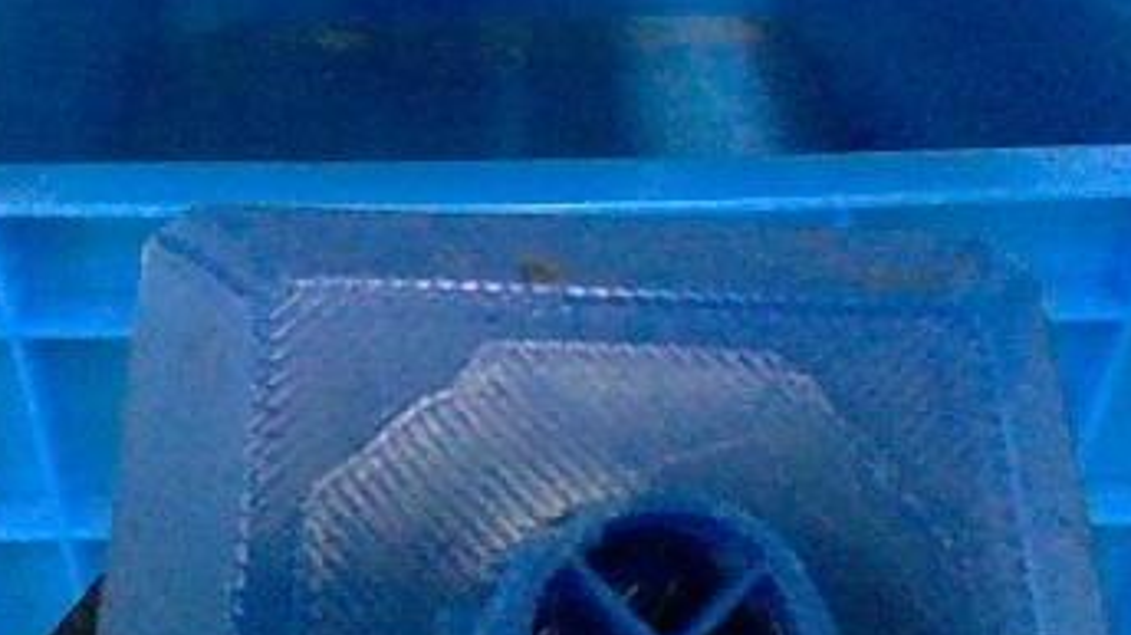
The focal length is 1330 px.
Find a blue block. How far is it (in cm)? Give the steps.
Location: (606, 593)
Endpoints: (103, 600), (1096, 600)
Size in pixels = 1096 − 103 = 993 px
True size ≈ 4.7 cm
Distance from the camera = focal length × true size ÷ size in pixels = 1330 × 4.7 ÷ 993 = 6.3 cm
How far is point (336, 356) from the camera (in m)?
0.062
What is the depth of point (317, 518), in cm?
6.0
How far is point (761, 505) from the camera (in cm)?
6.1
